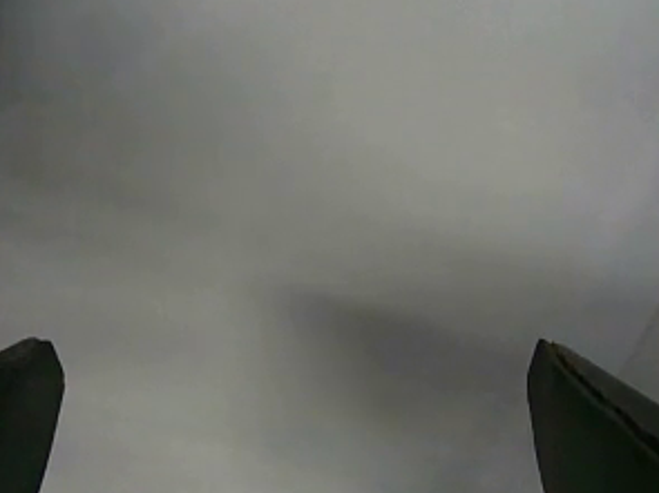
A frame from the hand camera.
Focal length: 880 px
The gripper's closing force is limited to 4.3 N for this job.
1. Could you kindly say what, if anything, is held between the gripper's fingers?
Nothing visible
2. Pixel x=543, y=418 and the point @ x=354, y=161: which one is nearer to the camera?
pixel x=543, y=418
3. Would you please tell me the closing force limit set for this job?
The closing force limit for this job is 4.3 N.
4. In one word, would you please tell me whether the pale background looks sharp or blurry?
Blurry
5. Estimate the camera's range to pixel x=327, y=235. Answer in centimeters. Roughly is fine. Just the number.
21
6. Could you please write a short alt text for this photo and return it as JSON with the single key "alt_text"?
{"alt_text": "Two dark gripper fingers at the lower corners of the view, in front of a blurry, pale grey surface with soft shadows."}
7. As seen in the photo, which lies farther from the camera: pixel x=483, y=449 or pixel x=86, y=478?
pixel x=86, y=478
